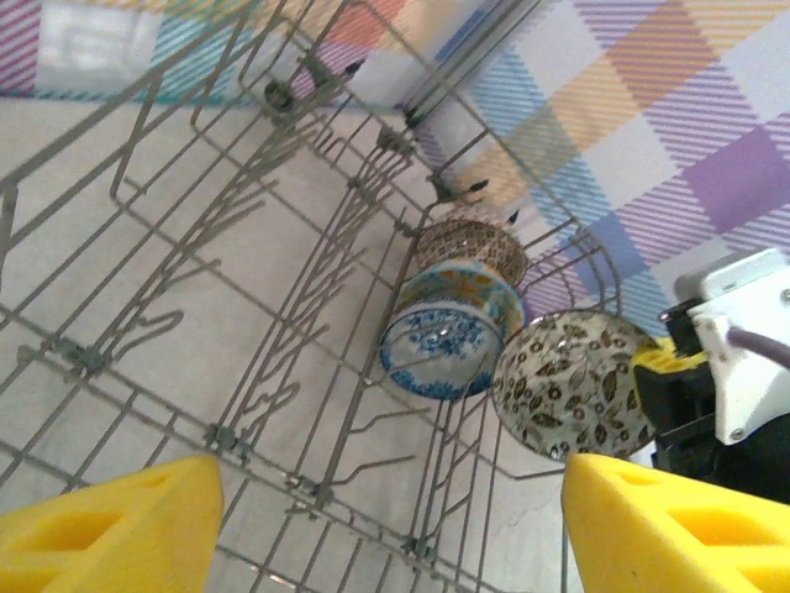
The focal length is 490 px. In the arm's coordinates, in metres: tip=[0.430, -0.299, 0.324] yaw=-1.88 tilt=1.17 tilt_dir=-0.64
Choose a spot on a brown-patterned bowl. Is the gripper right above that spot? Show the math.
Brown-patterned bowl: at (563, 392)
Going straight down, the gripper lands at: (90, 582)
Gap right in the image ≈ 0.252 m
Gap up in the image ≈ 0.122 m
Image right, in the arm's axes = (cos(yaw), sin(yaw)) = (cos(-1.88), sin(-1.88)) = (-0.304, -0.953)
Image up, in the arm's axes = (-sin(yaw), cos(yaw)) = (0.953, -0.304)
Move = gap right × image right + gap up × image up = 0.252 × (-0.304, -0.953) + 0.122 × (0.953, -0.304) = (0.040, -0.277) m
Target = tip + move = (0.430, -0.299) + (0.040, -0.277) = (0.470, -0.576) m
Distance to move = √(0.040² + (-0.277)²) = 0.280 m
Lined up (within 0.02 m)? 0.280 ≥ 0.02, so no
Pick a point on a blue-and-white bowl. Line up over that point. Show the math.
Blue-and-white bowl: at (440, 351)
Going straight down, the gripper lands at: (90, 582)
Gap right in the image ≈ 0.250 m
Gap up in the image ≈ 0.212 m
Image right, in the arm's axes = (cos(yaw), sin(yaw)) = (cos(-1.88), sin(-1.88)) = (-0.304, -0.953)
Image up, in the arm's axes = (-sin(yaw), cos(yaw)) = (0.953, -0.304)
Move = gap right × image right + gap up × image up = 0.250 × (-0.304, -0.953) + 0.212 × (0.953, -0.304) = (0.126, -0.303) m
Target = tip + move = (0.430, -0.299) + (0.126, -0.303) = (0.556, -0.602) m
Distance to move = √(0.126² + (-0.303)²) = 0.328 m
Lined up before the move (within 0.02 m)? 0.328 ≥ 0.02, so no
